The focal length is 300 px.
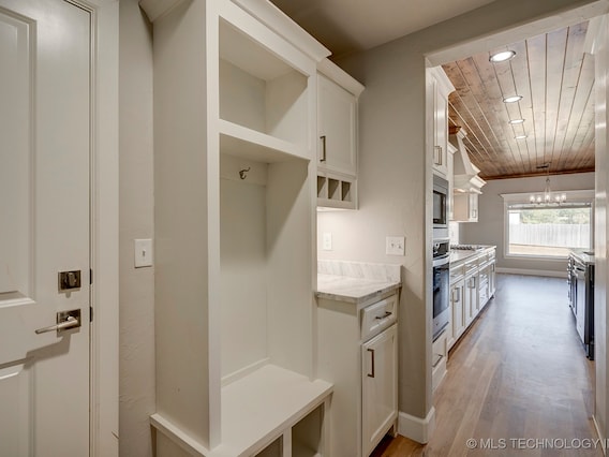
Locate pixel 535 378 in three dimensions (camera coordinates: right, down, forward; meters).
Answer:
(2.10, 1.36, 2.62)

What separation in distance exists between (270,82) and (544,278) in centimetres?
860

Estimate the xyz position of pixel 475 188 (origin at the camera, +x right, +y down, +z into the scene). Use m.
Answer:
(3.19, -0.75, 5.41)

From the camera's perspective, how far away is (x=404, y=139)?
198 cm

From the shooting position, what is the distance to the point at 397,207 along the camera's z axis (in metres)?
2.01

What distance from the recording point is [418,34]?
1.92m

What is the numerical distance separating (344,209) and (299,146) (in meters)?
0.73

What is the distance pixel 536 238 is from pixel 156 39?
9.59 metres

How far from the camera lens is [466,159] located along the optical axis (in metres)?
4.38

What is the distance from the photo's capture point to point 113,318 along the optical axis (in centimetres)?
125

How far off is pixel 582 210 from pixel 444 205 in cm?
746

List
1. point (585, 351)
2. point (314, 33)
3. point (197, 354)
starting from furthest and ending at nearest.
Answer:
point (585, 351)
point (314, 33)
point (197, 354)

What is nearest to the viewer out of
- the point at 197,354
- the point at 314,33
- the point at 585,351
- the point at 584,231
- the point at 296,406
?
the point at 197,354

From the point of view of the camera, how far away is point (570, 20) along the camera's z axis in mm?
1537

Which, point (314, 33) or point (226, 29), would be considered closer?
point (226, 29)

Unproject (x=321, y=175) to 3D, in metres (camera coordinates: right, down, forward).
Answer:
(0.11, -0.33, 1.84)

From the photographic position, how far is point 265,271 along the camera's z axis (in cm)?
184

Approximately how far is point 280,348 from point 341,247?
0.86 meters

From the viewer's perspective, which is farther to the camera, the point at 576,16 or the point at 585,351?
the point at 585,351

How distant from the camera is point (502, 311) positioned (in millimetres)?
4588

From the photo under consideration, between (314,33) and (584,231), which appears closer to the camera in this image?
(314,33)

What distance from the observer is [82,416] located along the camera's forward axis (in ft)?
3.90

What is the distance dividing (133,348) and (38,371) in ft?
1.02
